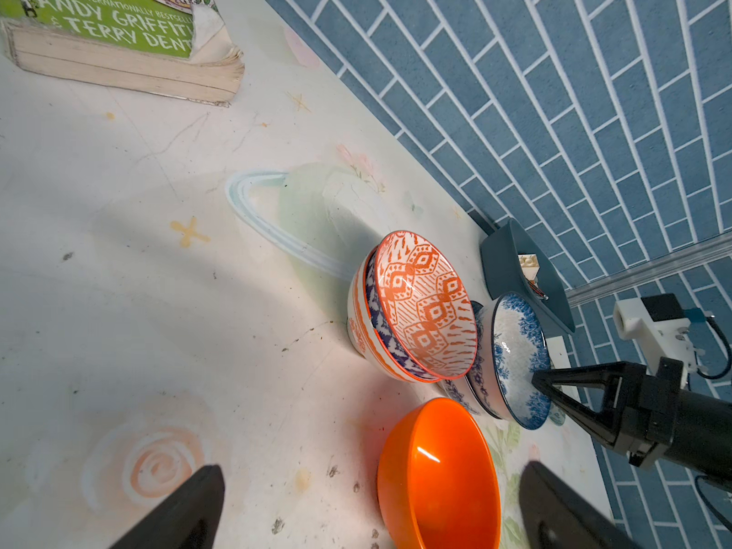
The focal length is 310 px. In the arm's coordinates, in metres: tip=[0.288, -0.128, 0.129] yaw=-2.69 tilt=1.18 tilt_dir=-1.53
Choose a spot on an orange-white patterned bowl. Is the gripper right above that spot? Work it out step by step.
Orange-white patterned bowl: at (425, 304)
Where the gripper would land: (217, 477)
Error right in the picture ≈ 0.145 m
Error up in the picture ≈ 0.138 m
Picture right, in the arm's axes = (cos(yaw), sin(yaw)) = (cos(-2.69), sin(-2.69)) = (-0.900, -0.436)
Picture up, in the arm's axes = (-sin(yaw), cos(yaw)) = (0.436, -0.900)
Move = error right · picture right + error up · picture up = 0.145 · (-0.900, -0.436) + 0.138 · (0.436, -0.900) = (-0.070, -0.187) m
Goal = tip + move = (0.288, -0.128) + (-0.070, -0.187) = (0.218, -0.315) m
Distance to move = √((-0.070)² + (-0.187)²) = 0.200 m
Lined up (within 0.02 m)? 0.200 ≥ 0.02, so no
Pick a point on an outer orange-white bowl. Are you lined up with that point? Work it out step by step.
Outer orange-white bowl: at (358, 330)
Where the gripper would land: (217, 477)
Error right in the picture ≈ 0.064 m
Error up in the picture ≈ 0.089 m
Picture right, in the arm's axes = (cos(yaw), sin(yaw)) = (cos(-2.69), sin(-2.69)) = (-0.900, -0.436)
Picture up, in the arm's axes = (-sin(yaw), cos(yaw)) = (0.436, -0.900)
Move = error right · picture right + error up · picture up = 0.064 · (-0.900, -0.436) + 0.089 · (0.436, -0.900) = (-0.019, -0.108) m
Goal = tip + move = (0.288, -0.128) + (-0.019, -0.108) = (0.269, -0.236) m
Distance to move = √((-0.019)² + (-0.108)²) = 0.110 m
Lined up (within 0.02 m)? 0.110 ≥ 0.02, so no
